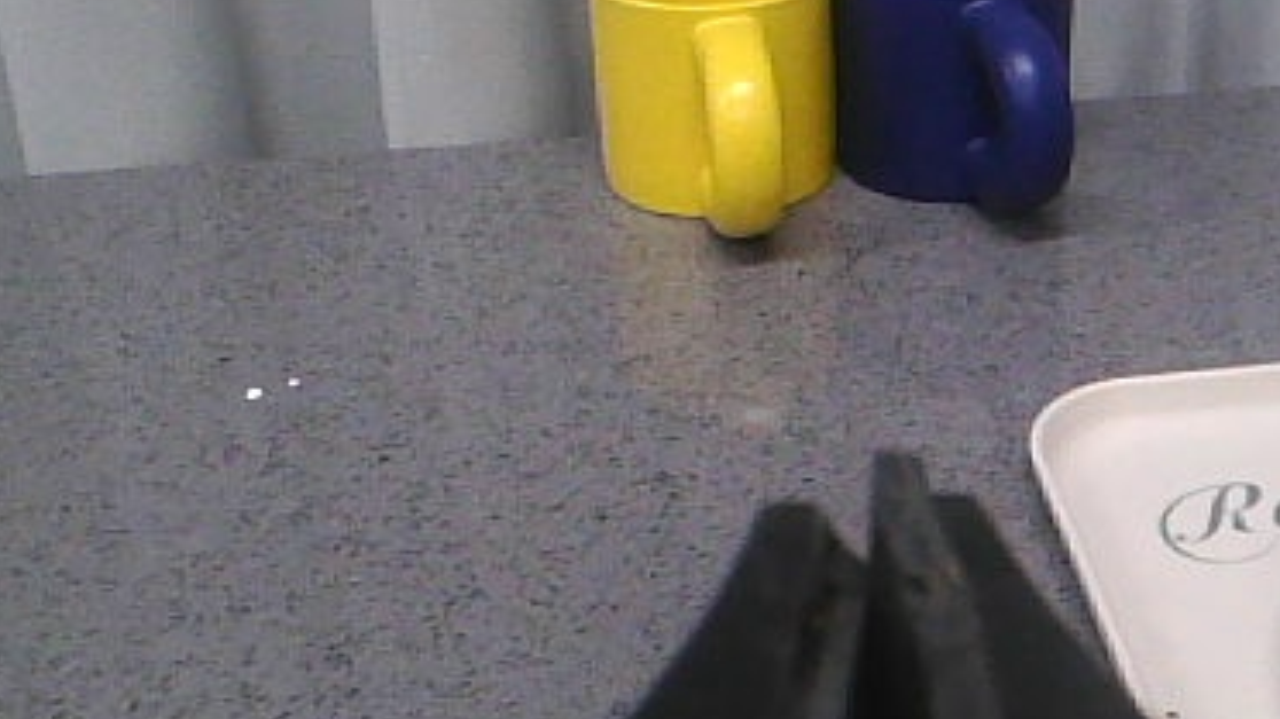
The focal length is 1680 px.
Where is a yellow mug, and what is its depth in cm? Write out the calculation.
Location: (707, 25)
Edges: (597, 90), (831, 80)
Span in pixels = √((831 − 597)² + (90 − 80)²) = 234 px
True span ≈ 8.4 cm
Depth = focal length × true span / span in pixels = 1680 × 8.4 / 234 = 60.3 cm
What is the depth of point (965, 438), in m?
0.471
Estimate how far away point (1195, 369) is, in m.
0.503
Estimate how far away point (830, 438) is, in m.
0.473
